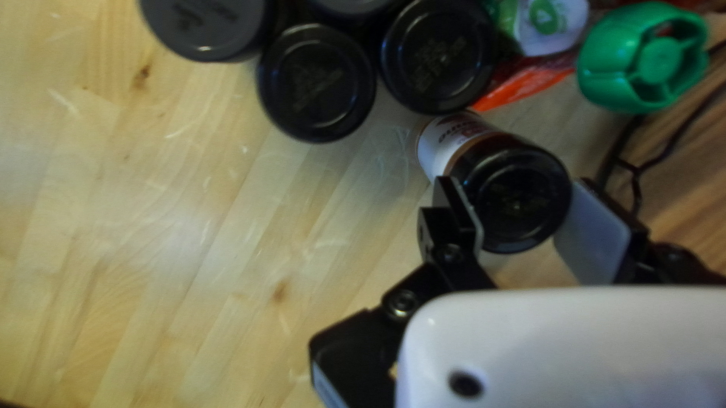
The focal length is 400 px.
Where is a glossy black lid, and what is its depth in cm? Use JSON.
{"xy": [316, 74], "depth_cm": 14.3}
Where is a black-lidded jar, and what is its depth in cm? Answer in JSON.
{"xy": [512, 177], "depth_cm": 14.8}
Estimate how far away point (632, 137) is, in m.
0.250
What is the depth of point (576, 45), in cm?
13.1
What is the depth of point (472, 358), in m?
0.077
